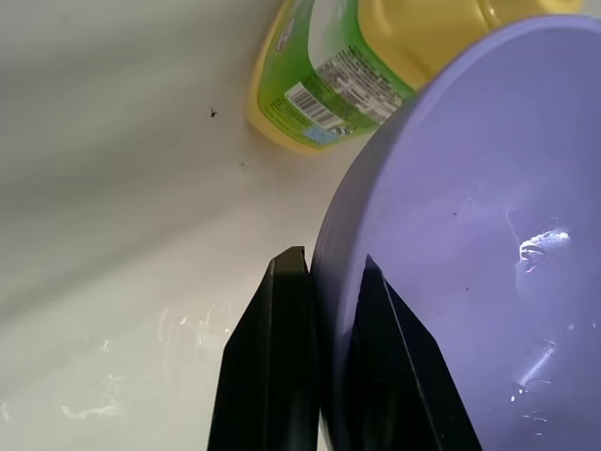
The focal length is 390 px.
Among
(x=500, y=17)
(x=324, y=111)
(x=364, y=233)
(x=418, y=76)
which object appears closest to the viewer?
(x=364, y=233)

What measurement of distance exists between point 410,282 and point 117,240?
0.177 meters

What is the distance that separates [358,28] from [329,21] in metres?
0.027

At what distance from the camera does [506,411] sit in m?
0.142

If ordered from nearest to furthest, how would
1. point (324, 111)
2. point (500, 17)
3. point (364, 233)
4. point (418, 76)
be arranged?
point (364, 233), point (500, 17), point (418, 76), point (324, 111)

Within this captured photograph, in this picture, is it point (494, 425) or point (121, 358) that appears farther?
point (121, 358)

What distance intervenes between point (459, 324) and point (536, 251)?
0.041 meters

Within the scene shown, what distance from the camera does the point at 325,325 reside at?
7.0cm

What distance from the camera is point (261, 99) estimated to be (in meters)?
0.224

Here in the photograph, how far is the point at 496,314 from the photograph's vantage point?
0.140m

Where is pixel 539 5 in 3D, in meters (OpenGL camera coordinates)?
(0.070, 0.064, -0.111)

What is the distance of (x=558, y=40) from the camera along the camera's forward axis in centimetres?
8.2

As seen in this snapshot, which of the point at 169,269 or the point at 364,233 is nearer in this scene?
the point at 364,233

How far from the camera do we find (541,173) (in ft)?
0.424

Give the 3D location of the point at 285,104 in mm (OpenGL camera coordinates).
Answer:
(-8, 65, -209)

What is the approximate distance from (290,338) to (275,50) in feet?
0.641

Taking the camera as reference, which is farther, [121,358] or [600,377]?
[121,358]

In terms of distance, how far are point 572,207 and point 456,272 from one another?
0.049 m

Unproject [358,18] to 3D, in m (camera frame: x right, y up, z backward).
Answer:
(0.022, 0.079, -0.145)

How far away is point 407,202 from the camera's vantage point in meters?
0.115

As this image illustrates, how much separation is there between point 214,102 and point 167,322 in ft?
0.472

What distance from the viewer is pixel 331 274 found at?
7.1cm

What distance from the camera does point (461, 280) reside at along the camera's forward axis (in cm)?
13.3
